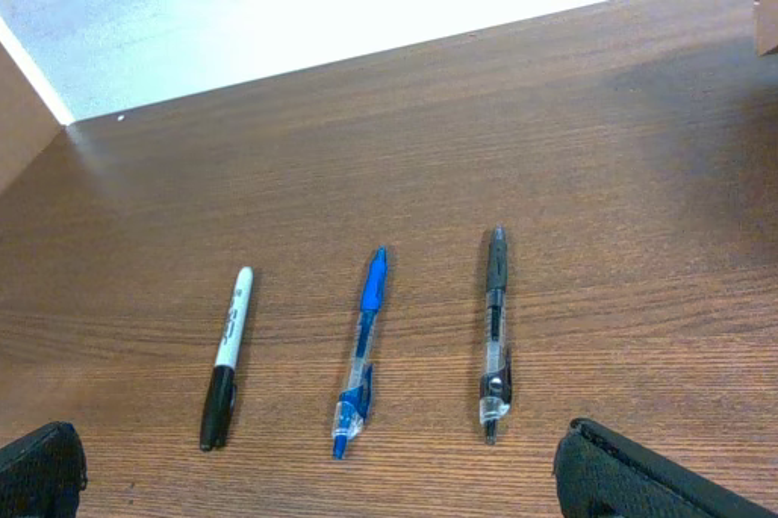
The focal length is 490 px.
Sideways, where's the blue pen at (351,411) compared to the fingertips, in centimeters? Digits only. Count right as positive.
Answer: 1.2
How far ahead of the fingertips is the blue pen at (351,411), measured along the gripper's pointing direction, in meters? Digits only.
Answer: 0.121
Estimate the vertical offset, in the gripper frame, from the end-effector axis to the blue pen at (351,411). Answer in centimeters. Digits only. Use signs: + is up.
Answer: -9.9
